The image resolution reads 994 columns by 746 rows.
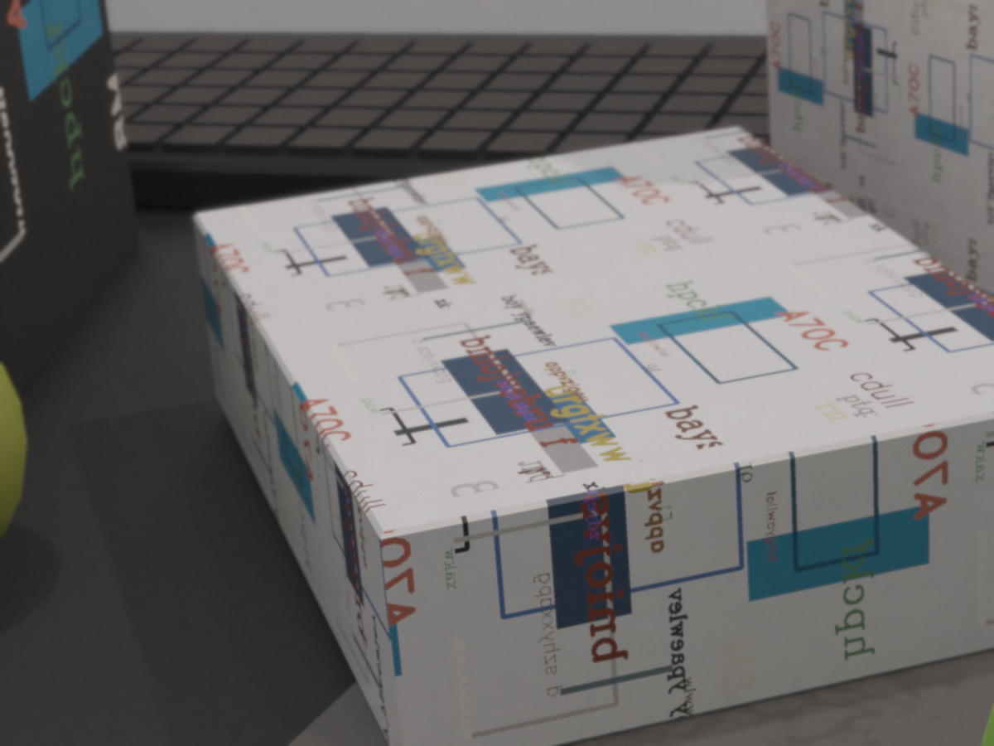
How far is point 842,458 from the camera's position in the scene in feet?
1.218

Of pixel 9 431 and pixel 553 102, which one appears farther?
pixel 553 102

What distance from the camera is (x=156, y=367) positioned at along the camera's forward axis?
1.793 ft

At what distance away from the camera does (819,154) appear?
0.564 meters

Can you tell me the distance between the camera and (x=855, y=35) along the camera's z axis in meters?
0.540

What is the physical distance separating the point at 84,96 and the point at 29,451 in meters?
0.116

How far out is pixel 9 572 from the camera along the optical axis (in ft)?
1.489

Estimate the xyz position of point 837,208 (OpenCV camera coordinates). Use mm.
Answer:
(68, -33, 474)

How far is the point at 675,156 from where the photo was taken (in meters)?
0.514

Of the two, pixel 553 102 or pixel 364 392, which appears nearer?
pixel 364 392

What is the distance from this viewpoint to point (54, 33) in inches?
22.18

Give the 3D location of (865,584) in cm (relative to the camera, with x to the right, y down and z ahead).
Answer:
(5.9, 3.4, 38.1)

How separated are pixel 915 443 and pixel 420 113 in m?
0.315

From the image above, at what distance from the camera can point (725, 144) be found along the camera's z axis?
1.704 feet

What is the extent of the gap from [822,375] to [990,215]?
0.133 meters

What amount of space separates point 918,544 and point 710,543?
0.036 meters

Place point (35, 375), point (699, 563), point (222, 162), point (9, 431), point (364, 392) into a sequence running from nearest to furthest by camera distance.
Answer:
point (699, 563) → point (364, 392) → point (9, 431) → point (35, 375) → point (222, 162)

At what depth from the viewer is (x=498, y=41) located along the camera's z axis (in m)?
0.732

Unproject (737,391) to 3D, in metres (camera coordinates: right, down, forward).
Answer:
(0.040, 0.003, 0.392)

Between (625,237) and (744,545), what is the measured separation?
0.111m

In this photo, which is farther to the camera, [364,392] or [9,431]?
[9,431]

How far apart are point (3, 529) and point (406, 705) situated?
0.361ft

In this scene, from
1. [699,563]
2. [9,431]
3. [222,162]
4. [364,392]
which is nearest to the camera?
[699,563]
